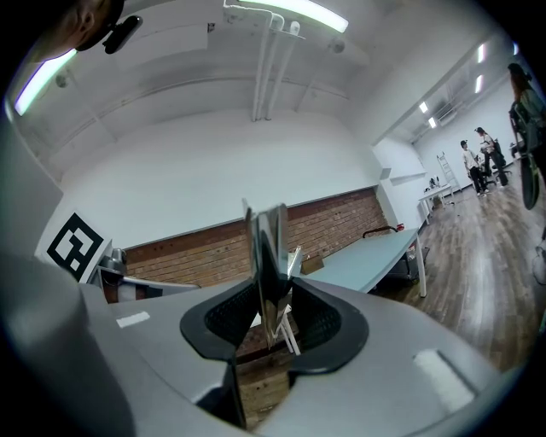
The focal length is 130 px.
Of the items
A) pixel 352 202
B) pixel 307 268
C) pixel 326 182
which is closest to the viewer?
pixel 307 268

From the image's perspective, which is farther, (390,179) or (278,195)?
(390,179)

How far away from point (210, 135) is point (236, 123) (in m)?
0.394

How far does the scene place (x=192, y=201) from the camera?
1.042 meters

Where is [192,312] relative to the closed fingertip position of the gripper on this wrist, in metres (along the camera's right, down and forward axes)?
(-0.034, -0.004, -0.057)

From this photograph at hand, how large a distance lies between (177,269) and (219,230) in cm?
55.5

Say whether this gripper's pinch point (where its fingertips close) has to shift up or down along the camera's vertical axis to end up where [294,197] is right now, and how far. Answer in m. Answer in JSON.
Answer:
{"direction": "up", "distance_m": 0.250}

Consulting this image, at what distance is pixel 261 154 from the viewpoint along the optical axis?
4.468ft

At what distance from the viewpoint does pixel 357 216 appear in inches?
64.39

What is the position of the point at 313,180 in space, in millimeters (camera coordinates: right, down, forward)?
(462, -423, 1439)

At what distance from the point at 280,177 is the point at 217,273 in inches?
44.77

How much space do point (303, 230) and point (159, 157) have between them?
1.788 m

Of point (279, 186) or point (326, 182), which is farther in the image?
point (326, 182)

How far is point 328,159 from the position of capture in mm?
1618

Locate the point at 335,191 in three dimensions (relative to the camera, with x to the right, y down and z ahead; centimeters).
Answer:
(75.8, -30.8, 147.6)

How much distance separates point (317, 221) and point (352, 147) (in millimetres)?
1620

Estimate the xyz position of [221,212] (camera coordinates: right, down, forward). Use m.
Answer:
(-0.465, -0.032, 1.086)

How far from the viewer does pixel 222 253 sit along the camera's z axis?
1119 millimetres

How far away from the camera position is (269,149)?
1.410 meters

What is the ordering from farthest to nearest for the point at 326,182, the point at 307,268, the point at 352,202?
the point at 352,202 → the point at 326,182 → the point at 307,268

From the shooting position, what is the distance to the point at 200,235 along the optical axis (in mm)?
1108

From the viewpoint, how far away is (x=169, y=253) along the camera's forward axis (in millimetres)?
988

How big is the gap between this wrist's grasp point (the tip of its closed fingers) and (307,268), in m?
1.035

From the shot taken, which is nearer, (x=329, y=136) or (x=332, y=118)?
(x=329, y=136)

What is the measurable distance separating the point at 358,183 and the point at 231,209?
5.747ft

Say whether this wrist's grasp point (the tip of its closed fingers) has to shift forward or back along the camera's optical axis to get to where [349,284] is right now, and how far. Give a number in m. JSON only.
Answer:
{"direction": "forward", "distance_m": 0.485}

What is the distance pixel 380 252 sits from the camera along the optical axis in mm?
793
